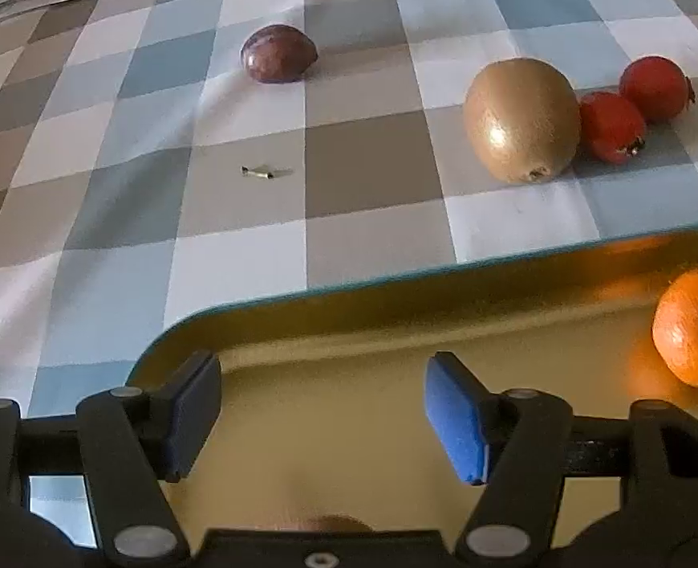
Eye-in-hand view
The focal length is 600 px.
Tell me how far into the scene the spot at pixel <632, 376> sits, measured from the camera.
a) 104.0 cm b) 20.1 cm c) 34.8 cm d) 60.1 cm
b)
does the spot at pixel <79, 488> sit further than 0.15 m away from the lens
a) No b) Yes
b)
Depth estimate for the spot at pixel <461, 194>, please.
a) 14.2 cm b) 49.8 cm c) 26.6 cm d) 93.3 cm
c)
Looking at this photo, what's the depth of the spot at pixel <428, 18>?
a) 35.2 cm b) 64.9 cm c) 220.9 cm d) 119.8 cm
a)
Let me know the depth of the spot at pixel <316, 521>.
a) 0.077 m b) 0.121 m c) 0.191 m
c)
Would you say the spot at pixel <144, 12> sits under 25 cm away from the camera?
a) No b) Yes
a)
